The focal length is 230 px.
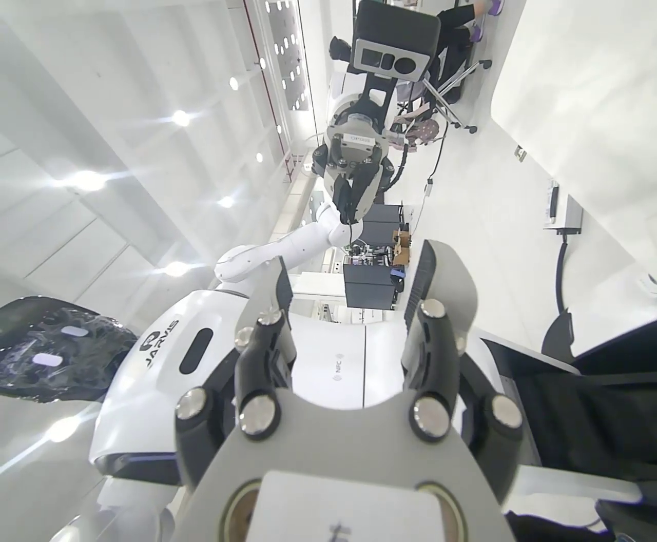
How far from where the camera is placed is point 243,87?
586.0 centimetres

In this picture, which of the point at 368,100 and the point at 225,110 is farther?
the point at 225,110

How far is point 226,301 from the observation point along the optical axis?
1.421ft

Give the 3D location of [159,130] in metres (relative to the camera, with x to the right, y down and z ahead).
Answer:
(-3.500, -2.275, 4.237)

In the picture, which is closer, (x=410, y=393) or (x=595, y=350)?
(x=410, y=393)

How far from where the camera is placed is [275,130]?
283.08 inches

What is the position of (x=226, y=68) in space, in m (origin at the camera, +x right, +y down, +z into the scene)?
(-2.854, -4.317, 5.340)

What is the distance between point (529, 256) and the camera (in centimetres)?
129.8

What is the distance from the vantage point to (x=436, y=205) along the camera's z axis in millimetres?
3072

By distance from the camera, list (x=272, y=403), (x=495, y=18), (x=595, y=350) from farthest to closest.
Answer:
(x=495, y=18) > (x=595, y=350) > (x=272, y=403)

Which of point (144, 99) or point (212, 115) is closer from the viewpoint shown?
point (144, 99)

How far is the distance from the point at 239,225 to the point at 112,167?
261.7 cm

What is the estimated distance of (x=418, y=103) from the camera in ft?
7.390

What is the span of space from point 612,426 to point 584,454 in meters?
0.076

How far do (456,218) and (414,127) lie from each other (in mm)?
998

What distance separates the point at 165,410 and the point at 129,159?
17.446 ft

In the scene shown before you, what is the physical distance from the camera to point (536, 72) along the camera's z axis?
0.371 metres

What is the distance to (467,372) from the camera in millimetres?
74

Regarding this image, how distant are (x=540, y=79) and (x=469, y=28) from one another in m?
2.388

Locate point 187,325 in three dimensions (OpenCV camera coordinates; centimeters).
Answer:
(-26.5, 11.9, 37.5)

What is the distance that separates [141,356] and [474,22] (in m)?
2.938

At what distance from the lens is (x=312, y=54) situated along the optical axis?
6.053 m

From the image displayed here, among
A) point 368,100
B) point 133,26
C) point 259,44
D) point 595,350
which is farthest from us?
point 259,44
